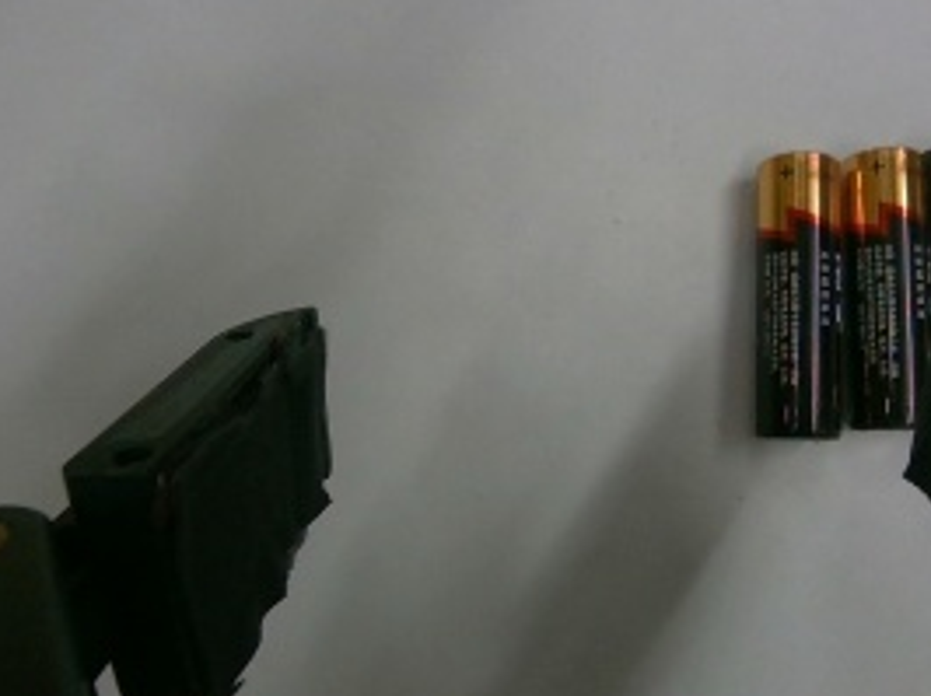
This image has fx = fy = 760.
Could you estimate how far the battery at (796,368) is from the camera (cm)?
12.9 centimetres.
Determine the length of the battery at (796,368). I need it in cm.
4.9 centimetres.
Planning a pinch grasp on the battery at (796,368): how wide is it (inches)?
0.6 inches.
